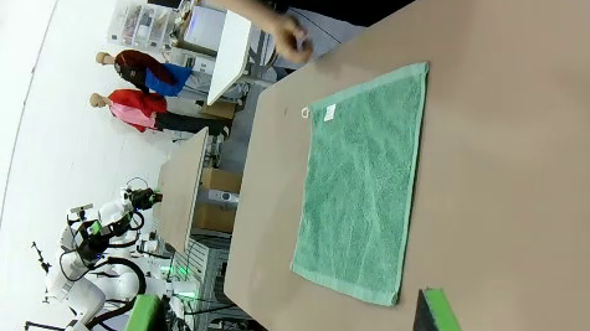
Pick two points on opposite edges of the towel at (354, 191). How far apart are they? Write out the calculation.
Physical size ≈ 34.8 cm
Opposite edges: (341, 293), (369, 82)
Size in pixels = sqrt((369 - 341)^2 + (293 - 82)^2) = 213 px
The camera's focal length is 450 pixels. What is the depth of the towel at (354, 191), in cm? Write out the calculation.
Distance = focal length * physical size / size in pixels = 450 * 34.8 / 213 = 73.5 cm
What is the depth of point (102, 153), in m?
4.88
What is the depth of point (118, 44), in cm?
478.3
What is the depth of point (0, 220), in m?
4.44
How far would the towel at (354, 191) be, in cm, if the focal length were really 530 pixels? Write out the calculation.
Distance = focal length * physical size / size in pixels = 530 * 34.8 / 213 = 86.6 cm
